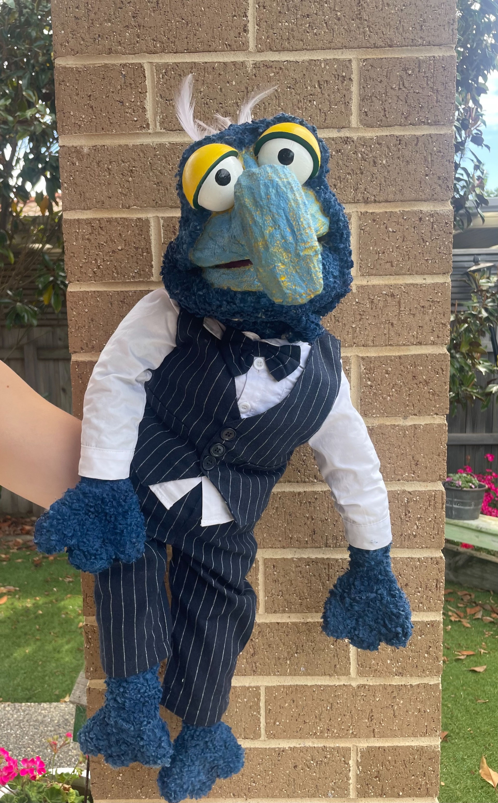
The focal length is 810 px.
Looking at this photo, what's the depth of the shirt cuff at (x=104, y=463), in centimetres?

81.7 cm

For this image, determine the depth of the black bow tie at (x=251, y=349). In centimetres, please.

85.6 cm

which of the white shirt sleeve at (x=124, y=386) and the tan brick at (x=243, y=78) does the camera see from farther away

the tan brick

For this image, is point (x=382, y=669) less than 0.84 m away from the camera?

no

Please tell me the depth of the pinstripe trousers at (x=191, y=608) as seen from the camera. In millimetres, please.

888 mm

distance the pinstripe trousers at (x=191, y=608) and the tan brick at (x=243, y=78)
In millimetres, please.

634 mm

